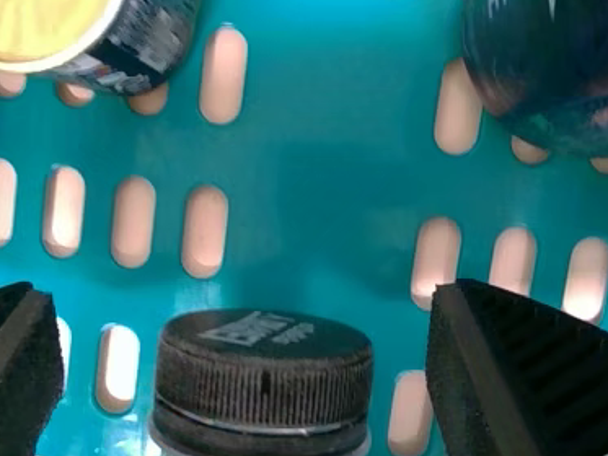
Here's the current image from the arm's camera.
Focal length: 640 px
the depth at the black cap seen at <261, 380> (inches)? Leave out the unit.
3.9
